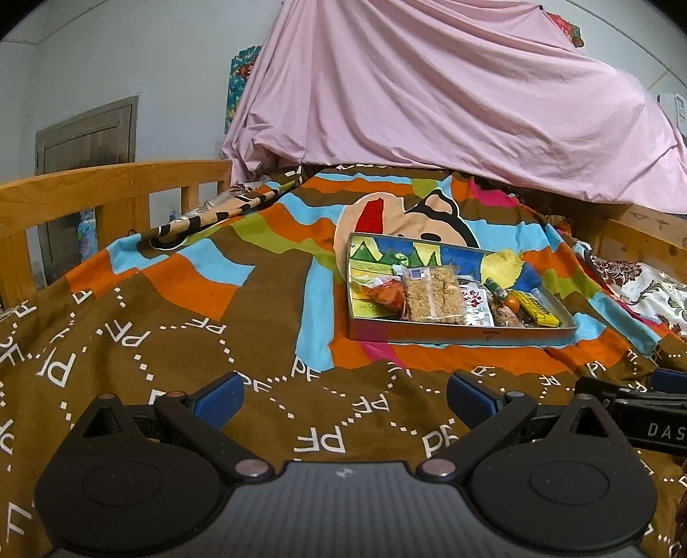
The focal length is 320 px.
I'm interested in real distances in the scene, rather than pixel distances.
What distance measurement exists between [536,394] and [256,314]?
29.5cm

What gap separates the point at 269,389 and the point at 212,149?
114.5cm

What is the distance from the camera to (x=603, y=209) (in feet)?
2.244

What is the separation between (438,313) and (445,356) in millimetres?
61

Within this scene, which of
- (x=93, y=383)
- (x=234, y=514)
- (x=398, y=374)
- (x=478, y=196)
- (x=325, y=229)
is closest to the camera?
(x=234, y=514)

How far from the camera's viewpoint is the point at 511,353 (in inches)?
14.13

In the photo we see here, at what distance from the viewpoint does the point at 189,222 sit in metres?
0.425

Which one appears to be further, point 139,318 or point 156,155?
point 156,155

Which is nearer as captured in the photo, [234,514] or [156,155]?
[234,514]

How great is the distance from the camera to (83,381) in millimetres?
135

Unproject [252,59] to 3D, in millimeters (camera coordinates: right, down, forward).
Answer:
(-342, -882, 890)

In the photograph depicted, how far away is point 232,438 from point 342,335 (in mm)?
212

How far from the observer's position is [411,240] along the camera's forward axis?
1.878 ft

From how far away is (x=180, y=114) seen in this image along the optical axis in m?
0.994

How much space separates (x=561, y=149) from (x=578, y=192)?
0.127m

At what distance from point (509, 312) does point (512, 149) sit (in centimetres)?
54.7

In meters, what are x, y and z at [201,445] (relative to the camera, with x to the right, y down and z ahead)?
(-0.036, 0.036, 0.067)

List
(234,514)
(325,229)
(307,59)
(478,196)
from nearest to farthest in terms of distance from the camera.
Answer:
(234,514)
(325,229)
(478,196)
(307,59)

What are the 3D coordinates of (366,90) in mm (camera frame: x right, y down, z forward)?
(62, -610, 789)

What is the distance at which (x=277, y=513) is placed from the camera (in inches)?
1.86

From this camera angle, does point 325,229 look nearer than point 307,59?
Yes

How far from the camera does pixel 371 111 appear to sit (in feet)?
2.593

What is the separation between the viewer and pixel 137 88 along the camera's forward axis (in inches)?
36.70
